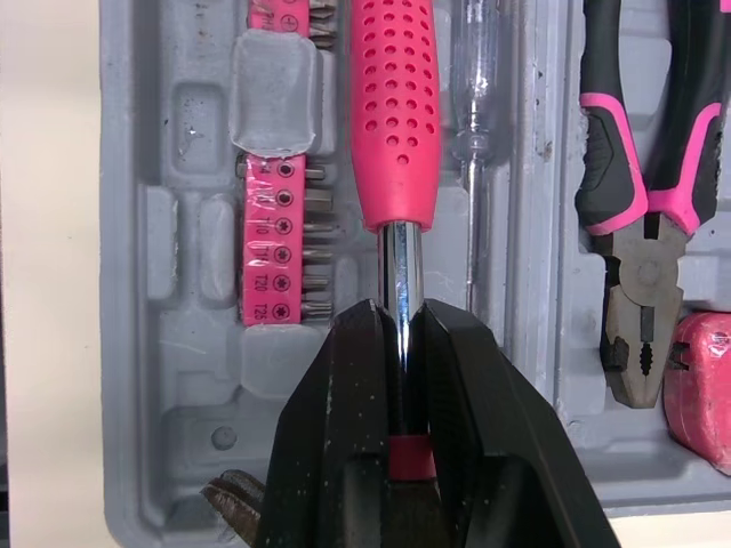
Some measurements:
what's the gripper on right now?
It's closed around the metal shaft of a tool with a pink handle.
From where this photo was taken, how far away is the surface at (451, 67)? Round it. Use a full sentence.
The z-distance from the camera to the surface at (451, 67) is 0.13 meters.
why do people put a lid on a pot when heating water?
The lid traps heat so the water boils faster.
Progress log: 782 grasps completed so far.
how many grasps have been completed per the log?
782 grasps have been completed so far.
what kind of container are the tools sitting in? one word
toolbox
I need to know which of the hammer at pixel (393, 114) and the surface at (443, 246) is farther from the camera. Use a full sentence.
Depth comparison of the hammer at pixel (393, 114) and the surface at (443, 246): the farther is the surface at (443, 246).
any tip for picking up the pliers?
grab by the handles, keep jaws closed
